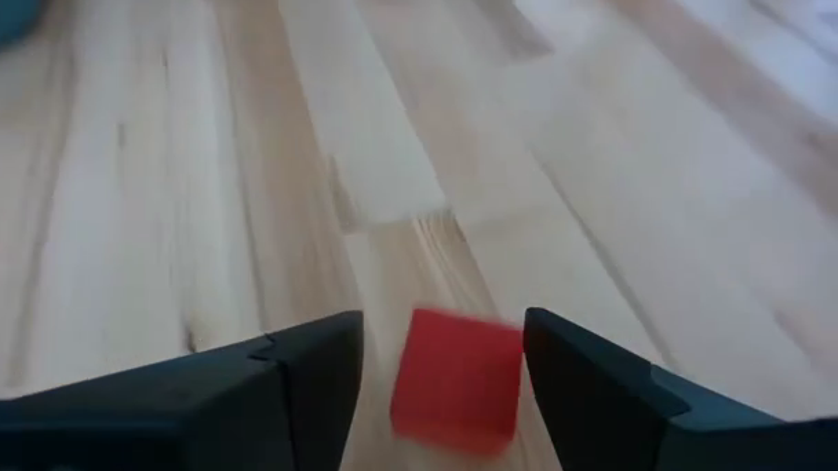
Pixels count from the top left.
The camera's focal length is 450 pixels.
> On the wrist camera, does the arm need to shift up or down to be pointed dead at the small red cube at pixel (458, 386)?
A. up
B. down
B
